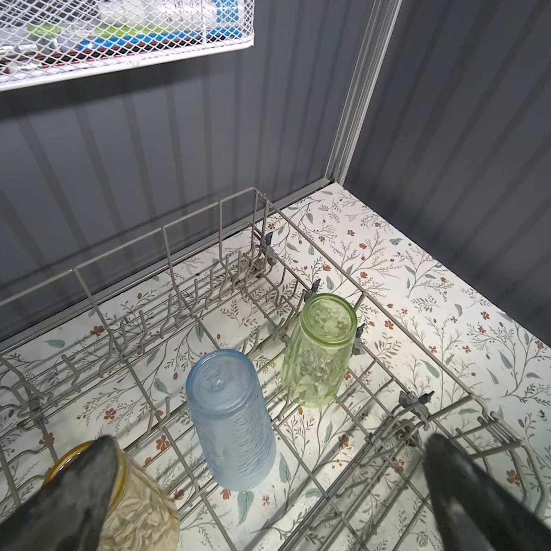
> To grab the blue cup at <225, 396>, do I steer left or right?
left
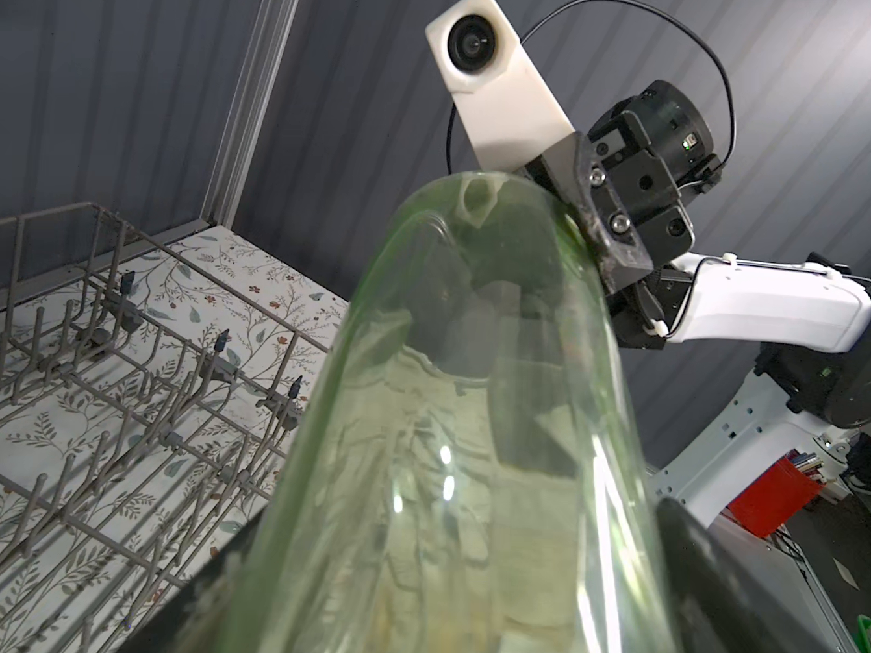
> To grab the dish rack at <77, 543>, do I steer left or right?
left
